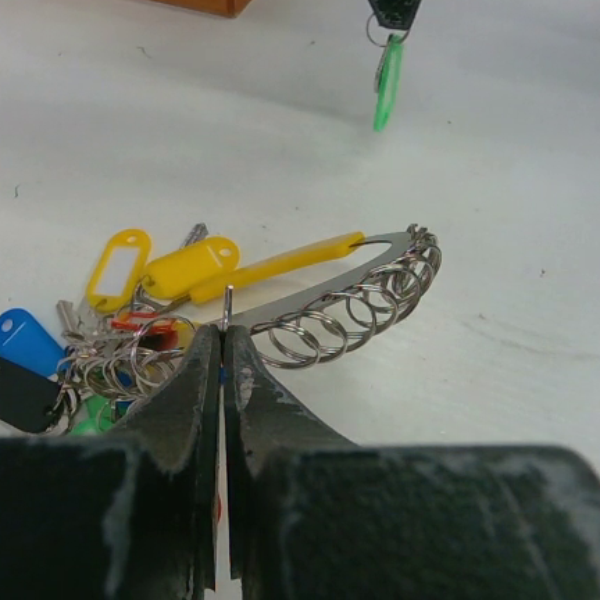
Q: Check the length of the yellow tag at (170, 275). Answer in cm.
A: 4.8 centimetres.
